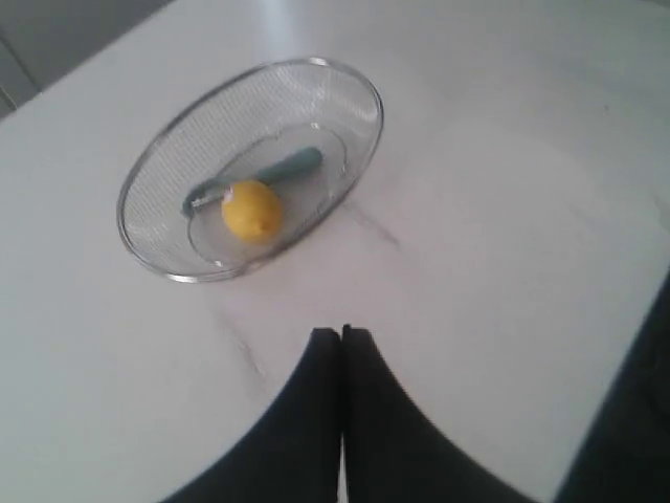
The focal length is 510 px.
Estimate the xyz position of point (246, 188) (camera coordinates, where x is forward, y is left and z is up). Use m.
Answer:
(0.493, 0.083, 0.039)

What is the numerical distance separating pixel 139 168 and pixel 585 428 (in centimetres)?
48.1

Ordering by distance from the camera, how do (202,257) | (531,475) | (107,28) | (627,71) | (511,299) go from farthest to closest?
(107,28)
(627,71)
(202,257)
(511,299)
(531,475)

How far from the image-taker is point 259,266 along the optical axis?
0.519 meters

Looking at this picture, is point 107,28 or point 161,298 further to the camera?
point 107,28

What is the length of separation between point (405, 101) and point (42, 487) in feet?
1.746

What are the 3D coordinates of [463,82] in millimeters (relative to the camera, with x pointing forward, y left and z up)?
(643, -162, 182)

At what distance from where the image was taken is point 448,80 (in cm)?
64.9

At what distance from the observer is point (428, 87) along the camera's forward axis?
645 mm

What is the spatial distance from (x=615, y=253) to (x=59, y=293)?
1.771 ft

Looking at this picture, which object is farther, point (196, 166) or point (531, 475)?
point (196, 166)

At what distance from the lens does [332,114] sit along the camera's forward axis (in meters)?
0.615

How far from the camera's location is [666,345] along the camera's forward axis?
0.422 metres

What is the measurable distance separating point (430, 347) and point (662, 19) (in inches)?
22.09

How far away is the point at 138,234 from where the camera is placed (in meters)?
0.521

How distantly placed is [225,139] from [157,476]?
1.188 ft

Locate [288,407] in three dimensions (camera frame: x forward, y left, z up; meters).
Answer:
(0.084, 0.007, -0.029)

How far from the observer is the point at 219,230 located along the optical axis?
0.547m

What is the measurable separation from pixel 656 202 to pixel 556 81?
19.9 cm

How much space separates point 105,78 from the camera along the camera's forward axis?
2.419 ft

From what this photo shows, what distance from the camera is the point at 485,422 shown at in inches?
15.82

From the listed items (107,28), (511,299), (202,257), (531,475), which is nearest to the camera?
(531,475)
